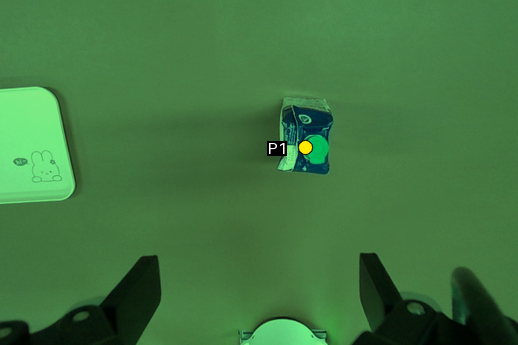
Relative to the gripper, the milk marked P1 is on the right.
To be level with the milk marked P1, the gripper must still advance 10 inches.
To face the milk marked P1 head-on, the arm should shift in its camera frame up.
